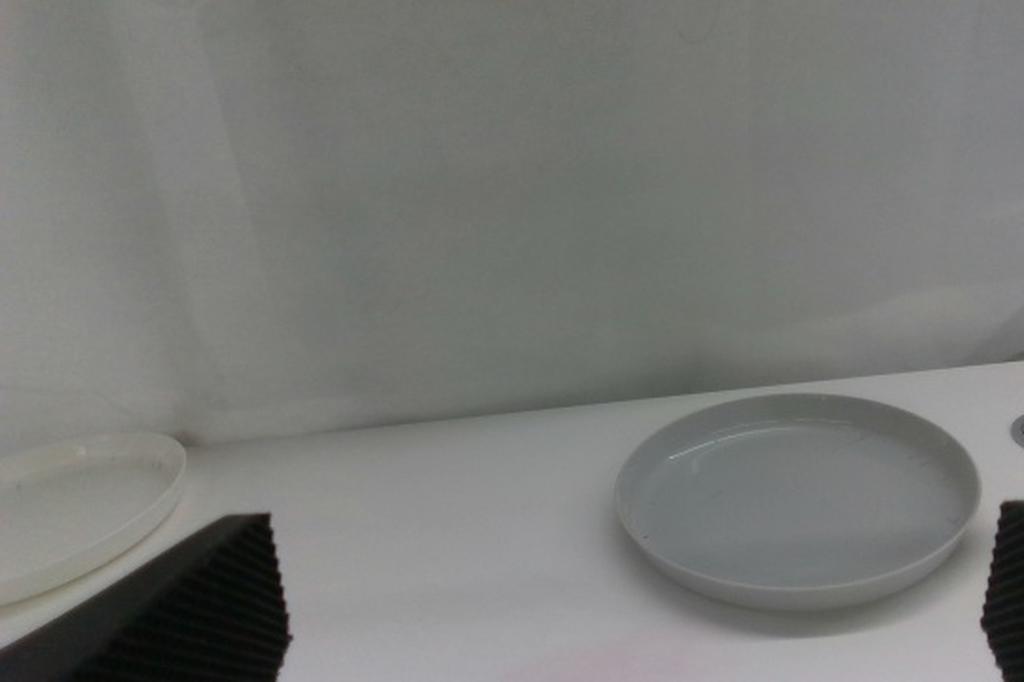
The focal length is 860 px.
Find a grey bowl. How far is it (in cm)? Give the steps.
Position in the image: (801, 497)
Edge pixels: (615, 502), (979, 502)
Size in the image = 979 − 615 = 364 px
Physical size ≈ 18.3 cm
Distance from the camera = focal length × physical size ÷ size in the image = 860 × 18.3 ÷ 364 = 43.2 cm
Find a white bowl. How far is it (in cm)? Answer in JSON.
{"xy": [76, 501], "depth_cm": 59.3}
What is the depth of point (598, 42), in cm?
52.8
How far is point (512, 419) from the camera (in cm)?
60.9
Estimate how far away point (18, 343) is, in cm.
61.0
